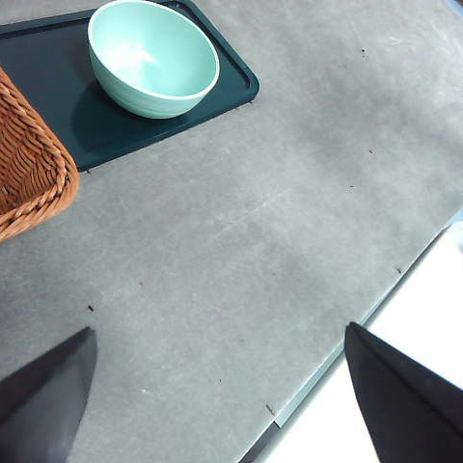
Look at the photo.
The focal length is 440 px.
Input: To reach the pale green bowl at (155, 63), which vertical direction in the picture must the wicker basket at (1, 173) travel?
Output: up
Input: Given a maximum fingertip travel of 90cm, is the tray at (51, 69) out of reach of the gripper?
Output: no
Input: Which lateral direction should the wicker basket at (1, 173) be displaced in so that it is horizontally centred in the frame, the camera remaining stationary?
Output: right
